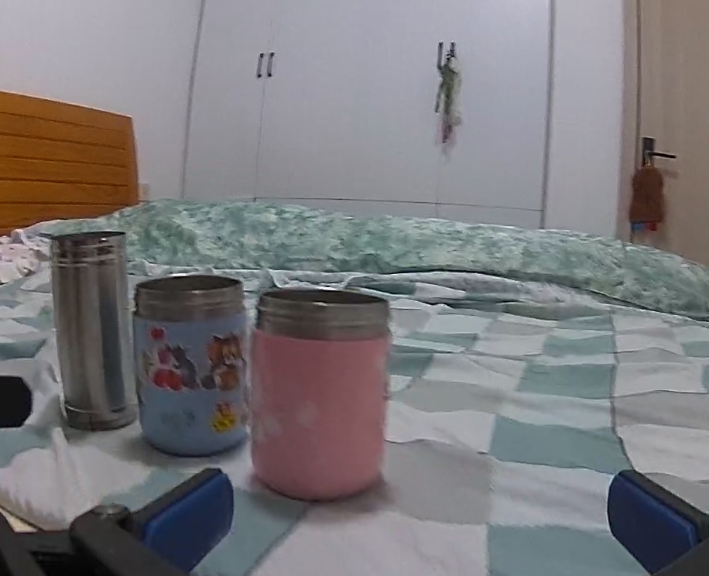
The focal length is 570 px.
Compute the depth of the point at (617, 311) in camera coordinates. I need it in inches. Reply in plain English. The depth of the point at (617, 311) is 38.9 inches.
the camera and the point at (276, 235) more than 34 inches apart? Yes.
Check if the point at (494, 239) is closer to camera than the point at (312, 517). No.
